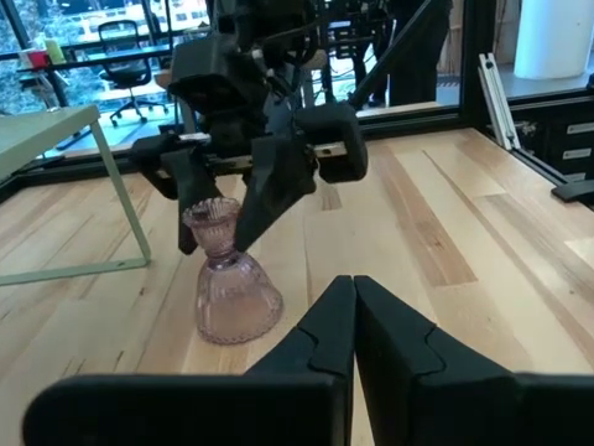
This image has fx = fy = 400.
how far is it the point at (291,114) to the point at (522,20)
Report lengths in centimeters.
Somewhere around 400 centimeters.
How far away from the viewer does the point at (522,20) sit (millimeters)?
I'd say 3356 millimeters.
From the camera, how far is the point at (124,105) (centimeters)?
Roughly 408 centimeters.
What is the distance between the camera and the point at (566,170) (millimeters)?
I'd estimate 646 millimeters.
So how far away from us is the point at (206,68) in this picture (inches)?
About 11 inches from the camera.
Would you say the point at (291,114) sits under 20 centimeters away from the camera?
no
